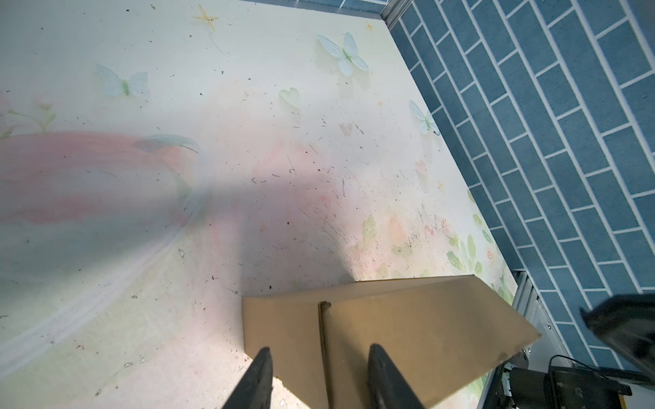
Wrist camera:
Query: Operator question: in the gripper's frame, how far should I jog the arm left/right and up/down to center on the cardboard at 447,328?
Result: 2.9 inches right, 1.0 inches down
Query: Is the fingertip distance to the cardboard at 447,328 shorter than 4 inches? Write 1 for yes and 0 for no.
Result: 1
